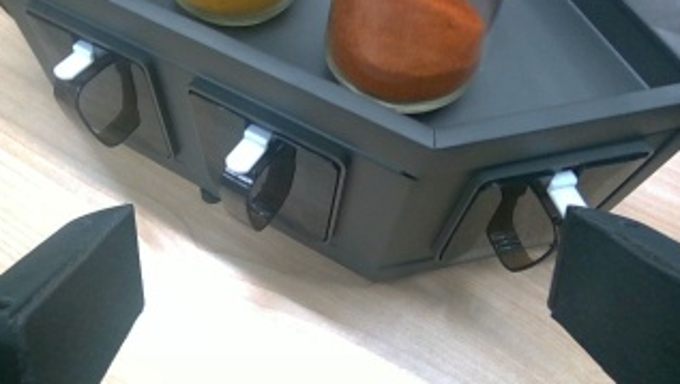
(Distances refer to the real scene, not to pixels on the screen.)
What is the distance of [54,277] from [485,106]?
0.176m

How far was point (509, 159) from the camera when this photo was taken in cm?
18.5

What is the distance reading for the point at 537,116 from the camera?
0.572 feet

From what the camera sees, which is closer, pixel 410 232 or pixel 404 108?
pixel 404 108

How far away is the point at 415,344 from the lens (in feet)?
0.856

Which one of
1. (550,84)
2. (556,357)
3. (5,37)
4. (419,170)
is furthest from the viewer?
(5,37)

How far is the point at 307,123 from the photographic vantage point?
0.615ft

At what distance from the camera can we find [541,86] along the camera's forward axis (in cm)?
21.0

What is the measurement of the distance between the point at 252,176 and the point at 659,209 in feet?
0.944

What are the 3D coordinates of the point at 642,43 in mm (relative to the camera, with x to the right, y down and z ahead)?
(132, -65, 215)

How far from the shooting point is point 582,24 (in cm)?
23.6

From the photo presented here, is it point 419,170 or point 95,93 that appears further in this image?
point 95,93

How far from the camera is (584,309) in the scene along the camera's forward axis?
0.301 ft

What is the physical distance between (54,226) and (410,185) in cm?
22.5

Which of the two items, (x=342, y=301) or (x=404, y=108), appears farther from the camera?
(x=342, y=301)

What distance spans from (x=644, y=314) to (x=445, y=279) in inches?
8.29

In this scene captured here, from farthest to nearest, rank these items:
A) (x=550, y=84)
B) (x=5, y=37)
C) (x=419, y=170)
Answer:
1. (x=5, y=37)
2. (x=550, y=84)
3. (x=419, y=170)

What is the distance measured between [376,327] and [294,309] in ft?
0.153

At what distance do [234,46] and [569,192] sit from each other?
0.148 meters

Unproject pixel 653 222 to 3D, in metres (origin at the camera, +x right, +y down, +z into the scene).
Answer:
(0.207, 0.020, 0.325)

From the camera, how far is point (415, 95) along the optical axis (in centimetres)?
17.6

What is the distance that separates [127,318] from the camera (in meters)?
0.088

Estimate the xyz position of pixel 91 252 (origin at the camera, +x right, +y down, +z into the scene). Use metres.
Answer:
(-0.041, 0.010, 0.073)
